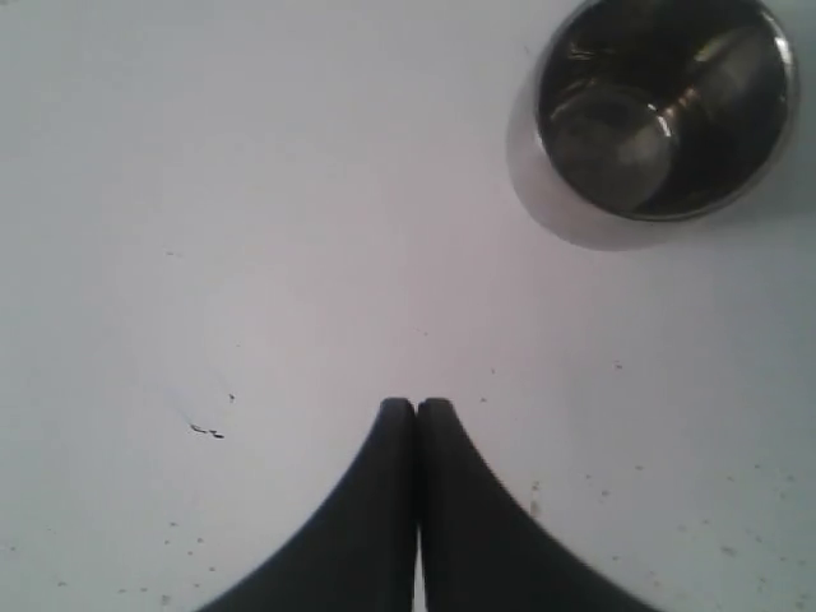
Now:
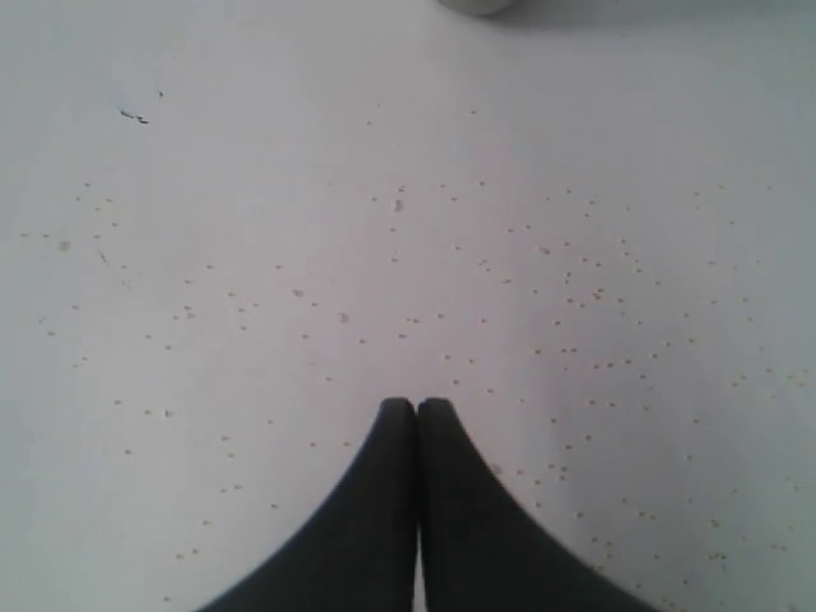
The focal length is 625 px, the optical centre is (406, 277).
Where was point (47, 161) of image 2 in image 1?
[128, 503]
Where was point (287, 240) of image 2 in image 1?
hidden
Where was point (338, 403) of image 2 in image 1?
out of view
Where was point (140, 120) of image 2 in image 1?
[214, 434]
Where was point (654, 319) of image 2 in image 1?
out of view
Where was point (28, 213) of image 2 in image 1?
[122, 569]
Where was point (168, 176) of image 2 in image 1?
[260, 505]
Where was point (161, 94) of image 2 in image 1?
[233, 400]
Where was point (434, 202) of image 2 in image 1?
[579, 502]
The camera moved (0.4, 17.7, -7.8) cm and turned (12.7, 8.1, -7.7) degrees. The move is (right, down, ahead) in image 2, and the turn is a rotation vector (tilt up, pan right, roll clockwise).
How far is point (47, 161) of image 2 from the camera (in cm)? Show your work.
In image 1: (128, 503)
Lens distortion: small
With the camera's turn undone = (128, 503) rotated by (-12.7, -8.1, 7.7) degrees = (-72, 649)
Disparity in y = 649 − 161 = 488 px
Pixels from centre = 649 − 277 = 372 px
Depth = (focal length × move down − pixels from centre × move ahead) ÷ disparity = (625 × 17.7 − 372 × (-7.8)) ÷ 488 = (11062.5 − (-2901.6)) ÷ 488 = 13964.1 ÷ 488 = 28.6 cm
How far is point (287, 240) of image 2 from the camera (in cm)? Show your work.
In image 1: hidden, so can't triangulate
Depth ≈ 28.7 cm
